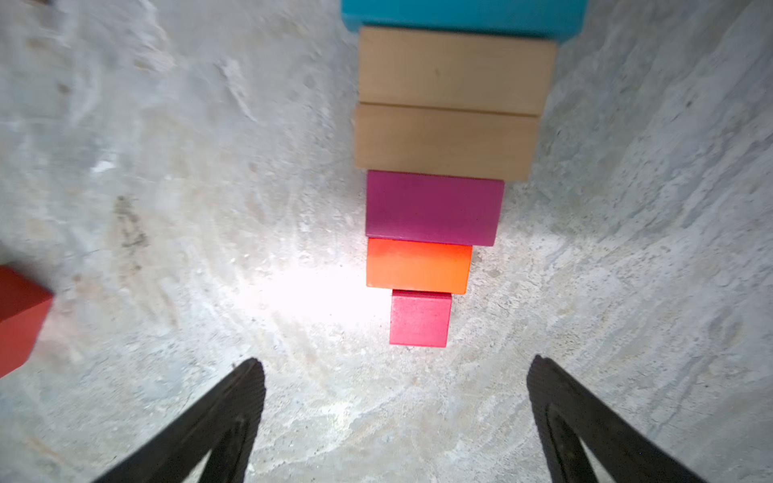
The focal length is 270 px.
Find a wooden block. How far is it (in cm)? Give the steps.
Position in the image: (420, 67)
Endpoints: (359, 63), (551, 78)
Size in the image = sqrt((551 - 359)^2 + (78 - 63)^2) = 193 px
Physical size ≈ 7.8 cm
Depth = focal length * physical size / size in the image = 270 * 7.8 / 193 = 10.9 cm
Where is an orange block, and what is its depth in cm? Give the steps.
Position in the image: (406, 265)
Endpoints: (367, 262), (469, 270)
Size in the image = sqrt((469 - 367)^2 + (270 - 262)^2) = 102 px
Physical size ≈ 5.0 cm
Depth = focal length * physical size / size in the image = 270 * 5.0 / 102 = 13.2 cm
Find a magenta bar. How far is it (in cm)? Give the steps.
Position in the image: (420, 207)
Endpoints: (367, 203), (499, 214)
Size in the image = sqrt((499 - 367)^2 + (214 - 203)^2) = 132 px
Physical size ≈ 6.1 cm
Depth = focal length * physical size / size in the image = 270 * 6.1 / 132 = 12.5 cm
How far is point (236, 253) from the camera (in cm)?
14.6
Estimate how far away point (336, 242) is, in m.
0.145
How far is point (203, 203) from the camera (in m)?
0.139
